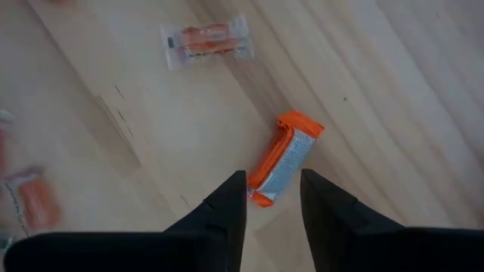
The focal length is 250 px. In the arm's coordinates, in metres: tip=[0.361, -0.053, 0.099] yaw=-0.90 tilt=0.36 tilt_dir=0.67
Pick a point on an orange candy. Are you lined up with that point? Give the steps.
Orange candy: at (285, 158)
Spot straight below the gripper: (256, 158)
Gap right in the image ≈ 0.023 m
Gap up in the image ≈ 0.001 m
Image right, in the arm's axes = (cos(yaw), sin(yaw)) = (cos(-0.90), sin(-0.90)) = (0.622, -0.783)
Image up, in the arm's axes = (-sin(yaw), cos(yaw)) = (0.783, 0.622)
Move = gap right × image right + gap up × image up = 0.023 × (0.622, -0.783) + 0.001 × (0.783, 0.622) = (0.015, -0.017) m
Target = tip + move = (0.361, -0.053) + (0.015, -0.017) = (0.376, -0.070) m
Distance to move = √(0.015² + (-0.017)²) = 0.023 m
Lined up (within 0.02 m)? 0.023 ≥ 0.02, so no
